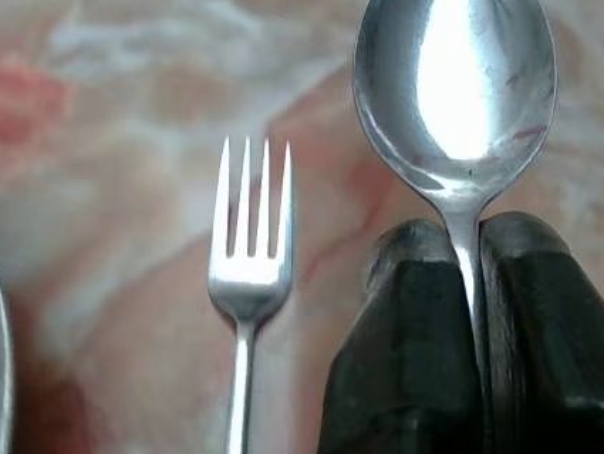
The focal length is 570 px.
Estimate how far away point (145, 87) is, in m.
0.197
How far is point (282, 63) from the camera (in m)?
0.217
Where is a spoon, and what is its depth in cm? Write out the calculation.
Location: (456, 57)
Edge pixels: (363, 125), (525, 169)
Span in the image = sqrt((525 - 363)**2 + (169 - 125)**2) = 168 px
True span ~ 3.4 cm
Depth = focal length * true span / span in the image = 570 * 3.4 / 168 = 11.5 cm
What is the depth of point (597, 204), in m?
0.205
